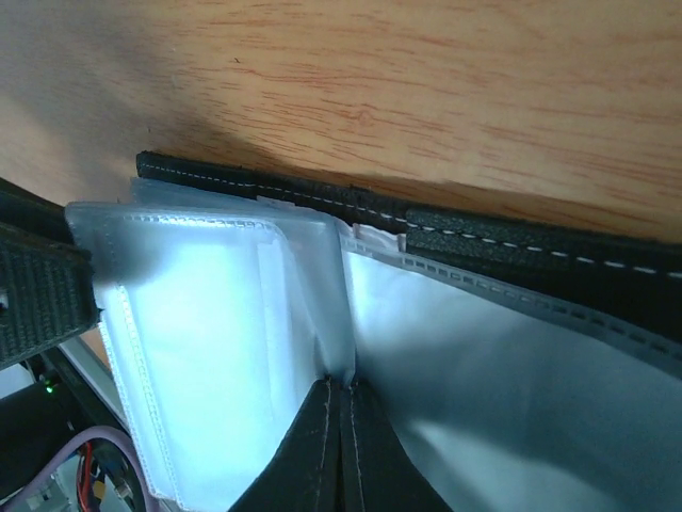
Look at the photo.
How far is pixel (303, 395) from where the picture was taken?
Approx. 9.2 centimetres.

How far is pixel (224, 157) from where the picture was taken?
Approx. 10.2 centimetres.

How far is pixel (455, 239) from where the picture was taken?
Approx. 6.3 centimetres.

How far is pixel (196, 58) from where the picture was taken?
Approx. 9.7 centimetres.

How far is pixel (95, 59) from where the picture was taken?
Approx. 13.1 centimetres.

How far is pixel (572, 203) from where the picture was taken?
Approx. 5.5 centimetres.

